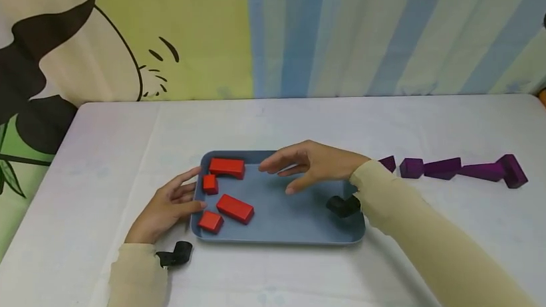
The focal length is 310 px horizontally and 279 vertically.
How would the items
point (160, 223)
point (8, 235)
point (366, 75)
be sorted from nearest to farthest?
point (160, 223), point (8, 235), point (366, 75)

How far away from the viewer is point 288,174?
52.6cm

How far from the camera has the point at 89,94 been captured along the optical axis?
0.706 m

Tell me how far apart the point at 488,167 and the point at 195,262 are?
20.51 inches

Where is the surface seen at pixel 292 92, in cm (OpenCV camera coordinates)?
(4.0, -14.7, 69.2)

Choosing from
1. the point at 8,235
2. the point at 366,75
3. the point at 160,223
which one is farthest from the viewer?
the point at 366,75

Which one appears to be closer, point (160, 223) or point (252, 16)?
point (160, 223)

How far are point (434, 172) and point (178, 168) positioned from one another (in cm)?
46.5

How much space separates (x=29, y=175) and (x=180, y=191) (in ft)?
1.060

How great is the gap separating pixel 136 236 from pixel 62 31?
455 millimetres

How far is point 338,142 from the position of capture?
626mm

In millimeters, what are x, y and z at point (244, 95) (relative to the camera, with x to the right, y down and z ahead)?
(-64, -143, 697)

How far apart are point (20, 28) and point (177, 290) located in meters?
0.592

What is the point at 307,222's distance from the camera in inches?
20.44

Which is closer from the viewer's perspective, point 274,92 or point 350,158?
point 350,158

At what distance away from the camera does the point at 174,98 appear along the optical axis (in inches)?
27.67

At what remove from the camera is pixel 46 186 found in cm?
55.7

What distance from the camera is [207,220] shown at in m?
0.494

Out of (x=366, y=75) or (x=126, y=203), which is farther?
(x=366, y=75)

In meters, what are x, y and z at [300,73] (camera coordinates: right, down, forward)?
(0.053, -0.177, 0.635)

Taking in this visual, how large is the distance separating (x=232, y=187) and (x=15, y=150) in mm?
418

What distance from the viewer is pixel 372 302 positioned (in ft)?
1.475

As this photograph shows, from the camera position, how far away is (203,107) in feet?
2.276
